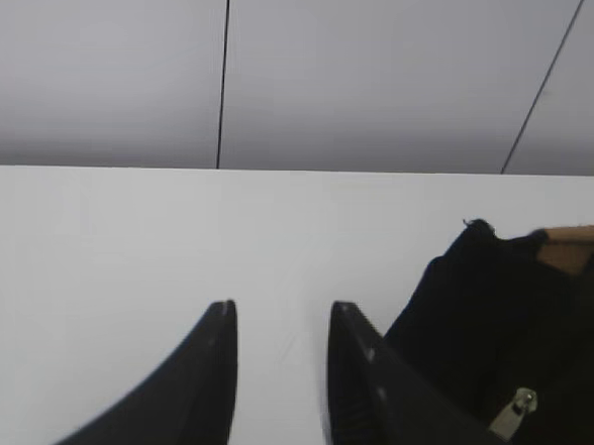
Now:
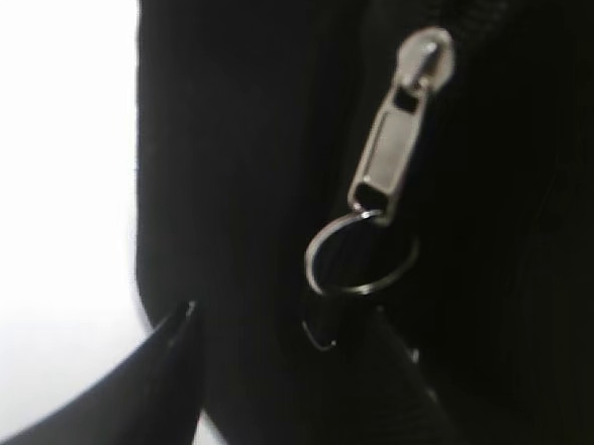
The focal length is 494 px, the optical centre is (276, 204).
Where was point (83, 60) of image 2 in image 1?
[330, 246]
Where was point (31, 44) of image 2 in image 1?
[299, 228]
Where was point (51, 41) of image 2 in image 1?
[311, 227]
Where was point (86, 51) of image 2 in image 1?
[332, 240]
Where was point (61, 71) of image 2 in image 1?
[317, 253]
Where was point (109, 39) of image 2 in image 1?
[347, 232]
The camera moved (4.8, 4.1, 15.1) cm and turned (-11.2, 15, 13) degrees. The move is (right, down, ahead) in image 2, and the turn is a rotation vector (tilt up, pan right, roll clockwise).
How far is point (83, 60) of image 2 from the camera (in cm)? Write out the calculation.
In image 1: (330, 246)
Lens distortion: small
With the camera's turn undone = (330, 246) rotated by (11.2, -15, -13) degrees = (198, 151)
Shift in x = 198 - 83 = 115 px
Pixels from centre = 198 - 276 = -78 px
Depth = (focal length * move right - pixels from centre * move ahead) / shift = (494 * 4.8 - (-78) * 15.1) / 115 = (2371.2 - (-1177.8)) / 115 = 3549 / 115 = 30.9 cm
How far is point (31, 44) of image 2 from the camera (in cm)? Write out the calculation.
In image 1: (299, 228)
Lens distortion: small
With the camera's turn undone = (299, 228) rotated by (11.2, -15, -13) degrees = (162, 140)
Shift in x = 162 - 31 = 131 px
Pixels from centre = 162 - 276 = -114 px
Depth = (focal length * move right - pixels from centre * move ahead) / shift = (494 * 4.8 - (-114) * 15.1) / 131 = (2371.2 - (-1721.4)) / 131 = 4092.6 / 131 = 31.2 cm
